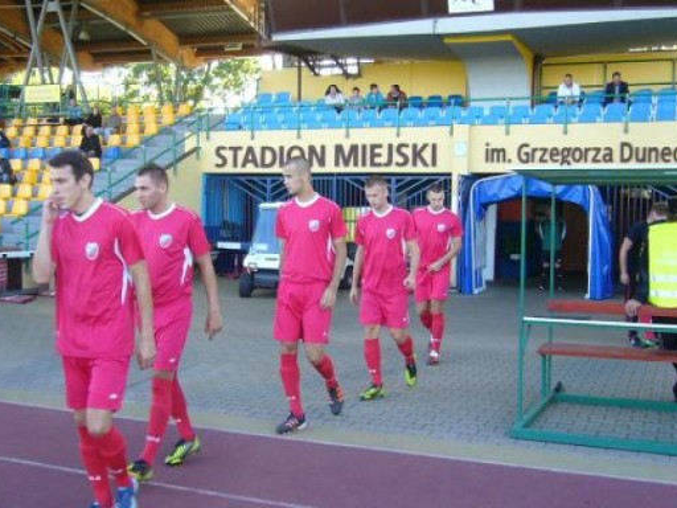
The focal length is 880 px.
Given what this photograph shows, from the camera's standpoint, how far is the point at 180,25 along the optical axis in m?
36.7

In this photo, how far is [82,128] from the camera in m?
25.1

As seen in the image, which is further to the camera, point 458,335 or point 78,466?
point 458,335

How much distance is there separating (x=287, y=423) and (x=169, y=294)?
1.73 meters

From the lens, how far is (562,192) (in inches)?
738

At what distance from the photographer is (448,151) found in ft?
66.3

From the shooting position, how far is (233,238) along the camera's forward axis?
926 inches

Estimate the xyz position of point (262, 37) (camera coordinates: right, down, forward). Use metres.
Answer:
(-2.35, -6.69, 27.05)

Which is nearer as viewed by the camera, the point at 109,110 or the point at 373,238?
the point at 373,238

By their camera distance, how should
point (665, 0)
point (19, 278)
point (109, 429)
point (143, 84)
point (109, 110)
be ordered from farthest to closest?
point (143, 84), point (109, 110), point (665, 0), point (19, 278), point (109, 429)

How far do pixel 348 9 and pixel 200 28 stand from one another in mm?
14061

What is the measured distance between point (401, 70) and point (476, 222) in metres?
12.6

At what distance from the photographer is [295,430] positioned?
7.15 m

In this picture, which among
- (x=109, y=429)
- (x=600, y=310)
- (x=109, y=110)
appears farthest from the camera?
(x=109, y=110)

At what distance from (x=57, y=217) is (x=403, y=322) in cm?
441

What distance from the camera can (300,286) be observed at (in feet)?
22.8

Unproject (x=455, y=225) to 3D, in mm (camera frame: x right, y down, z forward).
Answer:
(1406, -342, 10576)

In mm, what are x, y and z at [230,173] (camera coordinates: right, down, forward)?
(-2805, -2082, 22726)

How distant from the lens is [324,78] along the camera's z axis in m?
31.7

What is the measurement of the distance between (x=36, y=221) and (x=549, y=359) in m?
14.7

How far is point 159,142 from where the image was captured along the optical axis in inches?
981

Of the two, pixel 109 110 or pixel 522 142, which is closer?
pixel 522 142

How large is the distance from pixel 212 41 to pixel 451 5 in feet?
54.9
